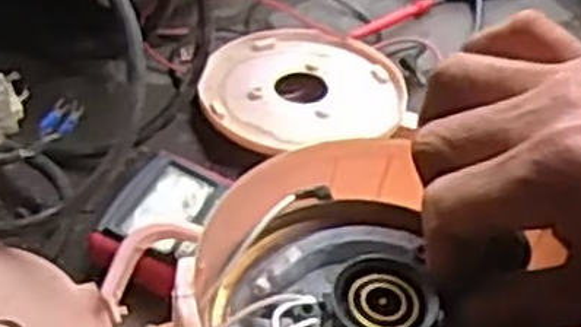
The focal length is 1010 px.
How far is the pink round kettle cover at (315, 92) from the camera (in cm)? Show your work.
Endpoints: (198, 107), (401, 71)
Real size: about 14.1 cm
Size in pixels = sqrt((401 - 198)^2 + (107 - 71)^2) = 206 px
Distance from the camera = focal length * real size / size in pixels = 1010 * 14.1 / 206 = 69.1 cm
